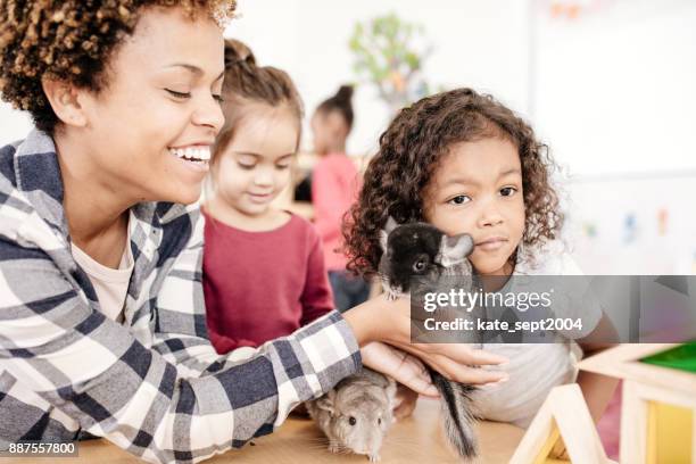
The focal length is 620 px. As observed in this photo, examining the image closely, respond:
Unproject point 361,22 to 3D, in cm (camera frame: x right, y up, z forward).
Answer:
(7, 113, 333)

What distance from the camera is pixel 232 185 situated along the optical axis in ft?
3.63

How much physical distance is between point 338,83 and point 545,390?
286cm

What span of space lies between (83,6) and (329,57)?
2.92m

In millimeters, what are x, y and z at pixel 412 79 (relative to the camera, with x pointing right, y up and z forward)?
(337, 803, 3250)

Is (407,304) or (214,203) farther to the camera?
(214,203)

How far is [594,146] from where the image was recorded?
2873 mm

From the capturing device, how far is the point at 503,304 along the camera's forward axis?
677 mm

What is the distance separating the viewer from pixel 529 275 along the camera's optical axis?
72cm

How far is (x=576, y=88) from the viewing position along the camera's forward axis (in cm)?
299

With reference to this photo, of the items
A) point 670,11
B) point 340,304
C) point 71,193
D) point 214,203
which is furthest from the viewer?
point 670,11

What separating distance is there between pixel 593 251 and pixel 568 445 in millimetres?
2298

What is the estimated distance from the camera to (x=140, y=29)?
0.64 meters

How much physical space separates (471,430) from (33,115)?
24.6 inches

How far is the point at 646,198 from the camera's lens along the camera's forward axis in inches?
104

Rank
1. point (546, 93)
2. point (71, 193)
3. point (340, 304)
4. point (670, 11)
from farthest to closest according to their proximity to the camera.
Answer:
point (546, 93) > point (670, 11) > point (340, 304) > point (71, 193)

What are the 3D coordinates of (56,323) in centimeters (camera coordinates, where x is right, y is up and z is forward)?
(-29, -9, 61)

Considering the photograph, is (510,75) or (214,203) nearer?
(214,203)

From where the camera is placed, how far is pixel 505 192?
72 cm

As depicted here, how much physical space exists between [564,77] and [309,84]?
4.32 feet

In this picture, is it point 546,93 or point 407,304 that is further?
point 546,93

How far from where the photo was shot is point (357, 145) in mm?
3406

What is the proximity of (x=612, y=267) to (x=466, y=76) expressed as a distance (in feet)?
4.72
